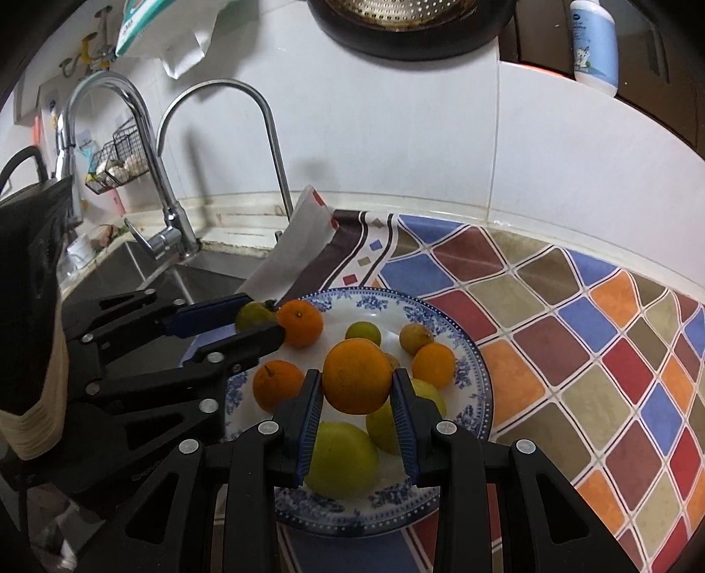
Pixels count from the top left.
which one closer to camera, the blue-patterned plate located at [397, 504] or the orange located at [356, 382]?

Looking at the blue-patterned plate located at [397, 504] and the orange located at [356, 382], what sits nearer the lens is the orange.

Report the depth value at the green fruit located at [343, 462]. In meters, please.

The depth of the green fruit located at [343, 462] is 0.125 meters.

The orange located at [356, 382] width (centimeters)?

The real width of the orange located at [356, 382] is roughly 2.9 centimeters.

